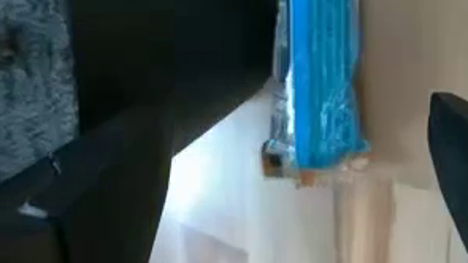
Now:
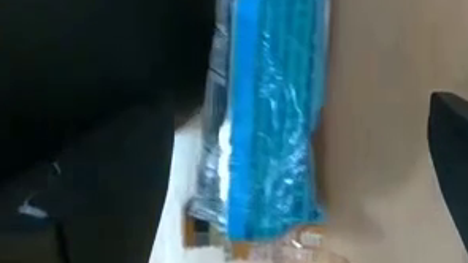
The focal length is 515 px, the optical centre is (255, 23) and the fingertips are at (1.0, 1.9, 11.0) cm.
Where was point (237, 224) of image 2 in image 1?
[302, 151]
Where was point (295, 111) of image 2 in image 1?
[339, 60]
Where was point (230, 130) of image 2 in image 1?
[293, 79]
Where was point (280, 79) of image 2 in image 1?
[326, 37]
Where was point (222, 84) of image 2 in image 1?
[285, 45]
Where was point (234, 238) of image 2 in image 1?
[301, 165]
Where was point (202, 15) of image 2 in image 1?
[266, 0]
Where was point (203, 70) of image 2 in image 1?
[271, 39]
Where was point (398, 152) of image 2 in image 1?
[419, 89]
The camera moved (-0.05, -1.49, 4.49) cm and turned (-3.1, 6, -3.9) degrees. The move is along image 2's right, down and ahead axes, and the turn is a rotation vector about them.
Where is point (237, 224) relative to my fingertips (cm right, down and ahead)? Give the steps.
Match in image 1: (302, 151)
Lens distortion: small
Corrected for the turn = (302, 151) rotated by (3.1, -6, 3.9) degrees = (240, 122)
Disparity in y = 122 - 224 = -102 px
Pixels from centre = 122 - 23 = 99 px
Depth = (focal length × move down - pixels from centre × move ahead) / disparity = (515 × (-1.49) - 99 × 4.49) / (-102) = (-767.35 - 444.51) / (-102) = -1211.86 / (-102) = 11.9 cm
Right of the camera = (x - centre x) × depth / focal length = (237 - 255) × 11.9 / 515 = -0.4 cm
Down from the camera = (y - centre y) × depth / focal length = (224 - 23) × 11.9 / 515 = 4.6 cm
Offset = (right, down, depth) - fingertips = (-0.4, 4.6, 11.9) - (1.0, 1.9, 11.0) = (-1.4, 2.7, 0.9) cm
Would closing now pinch that exact spot? no
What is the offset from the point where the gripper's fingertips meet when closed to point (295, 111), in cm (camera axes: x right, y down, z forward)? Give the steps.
Match in image 1: (339, 60)
Lens distortion: small
Corrected for the turn = (339, 60) rotated by (3.1, -6, 3.9) degrees = (283, 36)
Disparity in y = 36 - 111 = -75 px
Pixels from centre = 36 - 23 = 13 px
Depth = (focal length × move down - pixels from centre × move ahead) / disparity = (515 × (-1.49) - 13 × 4.49) / (-75) = (-767.35 - 58.37) / (-75) = -825.72 / (-75) = 11.0 cm
Right of the camera = (x - centre x) × depth / focal length = (295 - 255) × 11.0 / 515 = 0.9 cm
Down from the camera = (y - centre y) × depth / focal length = (111 - 23) × 11.0 / 515 = 1.9 cm
Offset = (right, down, depth) - fingertips = (0.9, 1.9, 11.0) - (1.0, 1.9, 11.0) = (-0.1, 0.0, 0.0) cm
Would closing now pinch that exact spot? yes
